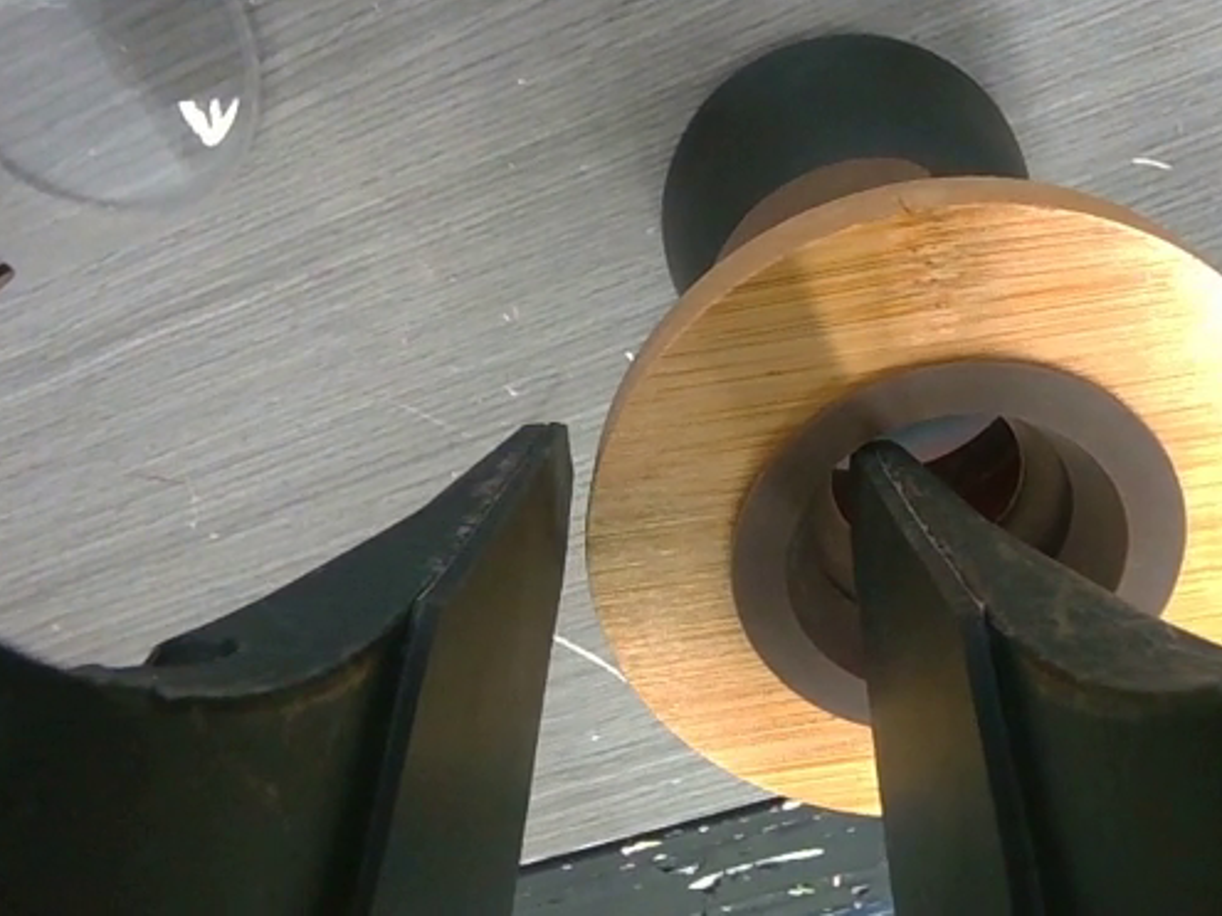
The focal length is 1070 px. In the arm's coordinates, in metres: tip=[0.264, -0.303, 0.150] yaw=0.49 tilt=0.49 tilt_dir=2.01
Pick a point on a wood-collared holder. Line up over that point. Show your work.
Wood-collared holder: at (939, 304)
Going straight down, the gripper lands at: (700, 457)
Gap right in the picture: about 0.028 m
Gap up in the picture: about 0.028 m
Picture right, in the arm's axes = (cos(yaw), sin(yaw)) = (cos(0.49), sin(0.49)) = (0.882, 0.471)
Picture up, in the arm's axes = (-sin(yaw), cos(yaw)) = (-0.471, 0.882)
Move = gap right * picture right + gap up * picture up = 0.028 * (0.882, 0.471) + 0.028 * (-0.471, 0.882) = (0.012, 0.038) m
Goal = tip + move = (0.264, -0.303) + (0.012, 0.038) = (0.276, -0.265) m
Distance to move = sqrt(0.012^2 + 0.038^2) = 0.040 m
Lined up already (within 0.02 m)? 0.040 >= 0.02, so no
